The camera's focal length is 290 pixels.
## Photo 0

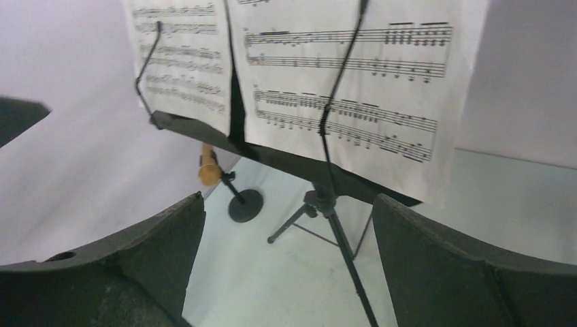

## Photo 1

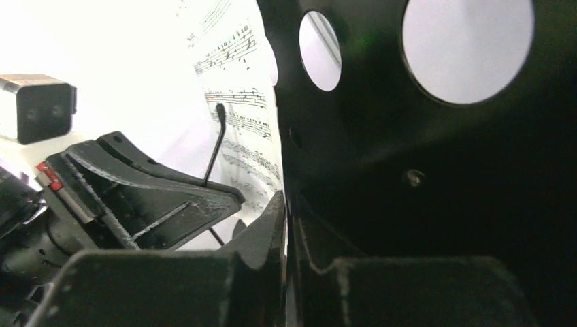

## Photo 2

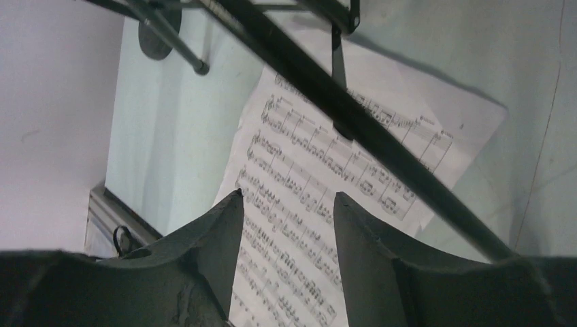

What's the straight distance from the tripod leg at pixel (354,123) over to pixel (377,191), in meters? 0.150
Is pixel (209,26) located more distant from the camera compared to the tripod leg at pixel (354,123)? yes
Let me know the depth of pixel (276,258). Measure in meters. 0.308
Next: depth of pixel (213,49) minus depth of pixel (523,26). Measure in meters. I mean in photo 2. 0.202
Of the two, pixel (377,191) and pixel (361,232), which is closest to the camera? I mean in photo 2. pixel (361,232)
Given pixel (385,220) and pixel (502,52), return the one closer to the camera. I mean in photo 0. pixel (385,220)
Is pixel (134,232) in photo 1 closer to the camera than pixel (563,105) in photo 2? no
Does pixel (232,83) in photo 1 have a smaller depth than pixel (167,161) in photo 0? yes
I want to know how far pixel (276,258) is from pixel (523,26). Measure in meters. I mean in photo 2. 0.276
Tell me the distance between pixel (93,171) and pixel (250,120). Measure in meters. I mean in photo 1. 0.119
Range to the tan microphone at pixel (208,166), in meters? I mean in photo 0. 0.650
